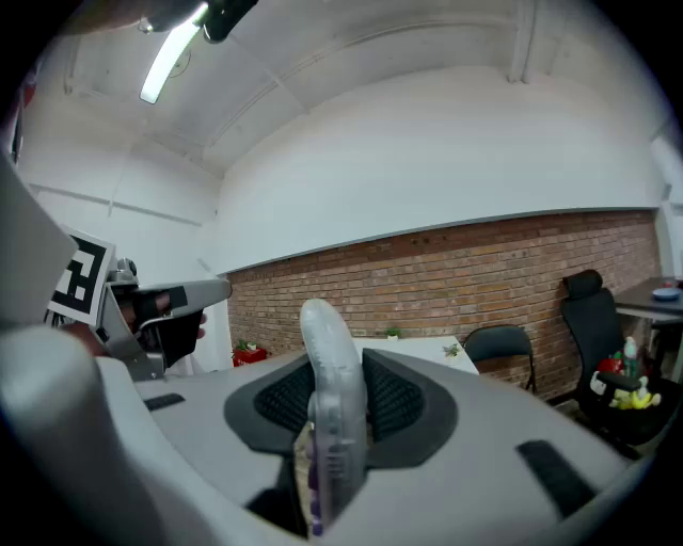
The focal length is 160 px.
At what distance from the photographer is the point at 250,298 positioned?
1.657 meters

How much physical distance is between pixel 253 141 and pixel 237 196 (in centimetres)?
78.5

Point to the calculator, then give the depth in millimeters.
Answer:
[331, 383], 86 millimeters

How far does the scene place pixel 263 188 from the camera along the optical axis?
1471 mm

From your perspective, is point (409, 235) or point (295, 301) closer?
point (409, 235)

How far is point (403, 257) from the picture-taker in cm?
100.9

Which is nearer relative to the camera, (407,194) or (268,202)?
(407,194)

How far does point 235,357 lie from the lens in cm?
145.9

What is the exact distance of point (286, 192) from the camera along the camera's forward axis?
4.282 ft

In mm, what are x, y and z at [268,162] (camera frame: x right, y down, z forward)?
(-806, -1200, 1490)

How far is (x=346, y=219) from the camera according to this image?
1041 mm

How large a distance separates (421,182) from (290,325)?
4.880 ft

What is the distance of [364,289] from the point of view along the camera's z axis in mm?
1110

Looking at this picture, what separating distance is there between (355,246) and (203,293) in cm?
106.7

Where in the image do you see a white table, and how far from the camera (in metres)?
(422,349), 0.781 metres

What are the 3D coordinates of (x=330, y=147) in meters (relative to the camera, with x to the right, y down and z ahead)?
(-0.093, -1.030, 1.147)

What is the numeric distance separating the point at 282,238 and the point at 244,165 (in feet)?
4.715

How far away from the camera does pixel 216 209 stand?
1.930m

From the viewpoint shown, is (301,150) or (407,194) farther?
(301,150)
